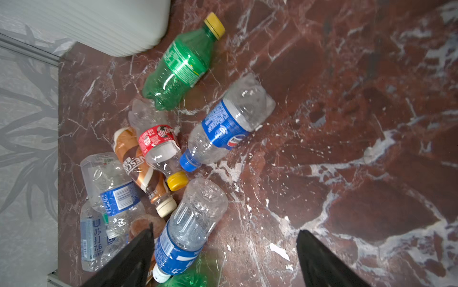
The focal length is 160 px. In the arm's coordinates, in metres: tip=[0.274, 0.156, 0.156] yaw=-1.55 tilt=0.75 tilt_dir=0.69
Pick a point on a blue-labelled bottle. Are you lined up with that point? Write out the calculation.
Blue-labelled bottle: at (191, 223)
Where the gripper would land if it went straight down: (273, 194)
Offset right in the image ≈ -0.091 m
Offset up in the image ≈ -0.033 m
Image right, in the arm's axes = (cos(yaw), sin(yaw)) = (cos(-1.55), sin(-1.55)) = (0.021, -1.000)
Image up, in the arm's axes = (-sin(yaw), cos(yaw)) = (1.000, 0.021)
Move = offset right × image right + offset up × image up = -0.091 × (0.021, -1.000) + (-0.033) × (1.000, 0.021) = (-0.035, 0.090) m
Target = tip + move = (0.274, 0.156) + (-0.035, 0.090) = (0.239, 0.246) m
Length of the move = √((-0.035)² + 0.090²) = 0.097 m
Lined up (within 0.02 m)? 0.097 ≥ 0.02, so no
